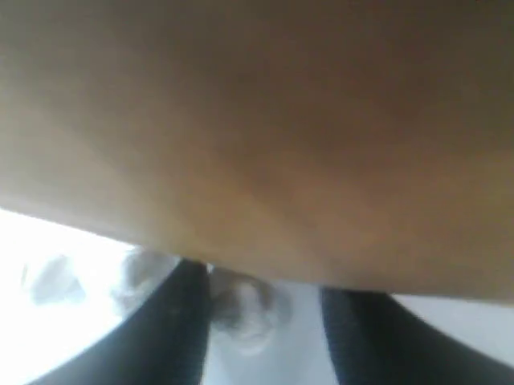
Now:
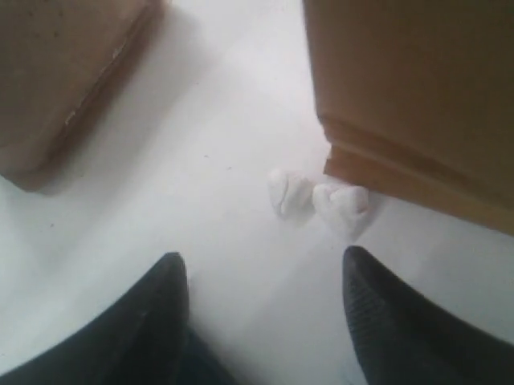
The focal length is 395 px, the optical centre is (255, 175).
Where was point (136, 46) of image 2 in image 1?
out of view
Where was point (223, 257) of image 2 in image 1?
out of view
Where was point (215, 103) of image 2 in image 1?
out of view
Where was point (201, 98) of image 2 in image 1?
out of view
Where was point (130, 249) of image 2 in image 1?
out of view
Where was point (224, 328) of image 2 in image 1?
out of view
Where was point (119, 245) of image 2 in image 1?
out of view
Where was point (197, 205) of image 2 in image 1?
out of view
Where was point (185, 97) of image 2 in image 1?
out of view
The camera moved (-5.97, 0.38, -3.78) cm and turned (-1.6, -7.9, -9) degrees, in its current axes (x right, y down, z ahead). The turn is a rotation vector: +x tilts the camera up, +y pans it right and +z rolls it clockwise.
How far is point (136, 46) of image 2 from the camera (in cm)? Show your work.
Match in image 1: out of view, so can't triangulate
Depth ≈ 21.3 cm
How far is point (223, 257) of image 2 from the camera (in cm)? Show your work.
Match in image 1: out of view, so can't triangulate
Depth ≈ 17.0 cm
